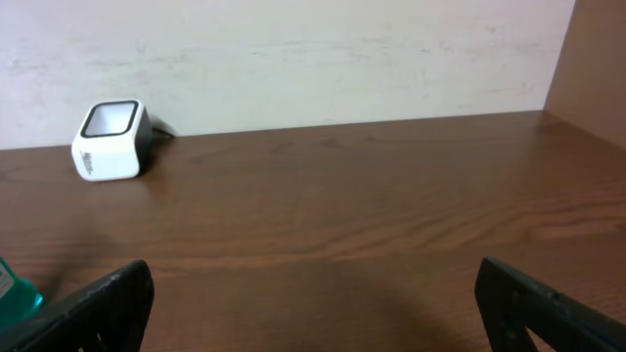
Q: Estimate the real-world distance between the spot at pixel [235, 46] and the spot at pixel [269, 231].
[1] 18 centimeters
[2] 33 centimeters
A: [2]
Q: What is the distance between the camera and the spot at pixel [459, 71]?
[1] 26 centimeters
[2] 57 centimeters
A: [2]
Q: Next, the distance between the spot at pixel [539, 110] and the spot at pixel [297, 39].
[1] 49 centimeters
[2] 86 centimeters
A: [1]
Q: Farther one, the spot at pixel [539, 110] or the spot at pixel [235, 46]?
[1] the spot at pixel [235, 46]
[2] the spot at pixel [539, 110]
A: [2]
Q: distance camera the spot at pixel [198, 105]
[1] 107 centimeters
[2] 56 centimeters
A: [2]
